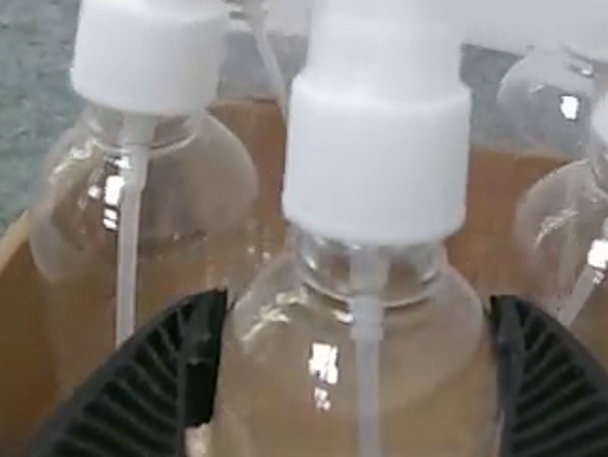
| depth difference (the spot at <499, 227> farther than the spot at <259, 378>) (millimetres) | 117 |
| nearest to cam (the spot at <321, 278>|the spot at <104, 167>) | spot at <321, 278> |
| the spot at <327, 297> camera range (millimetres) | 109 |
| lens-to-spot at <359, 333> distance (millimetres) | 108 |
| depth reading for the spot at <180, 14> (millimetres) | 125 |
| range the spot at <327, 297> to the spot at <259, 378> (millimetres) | 15 |
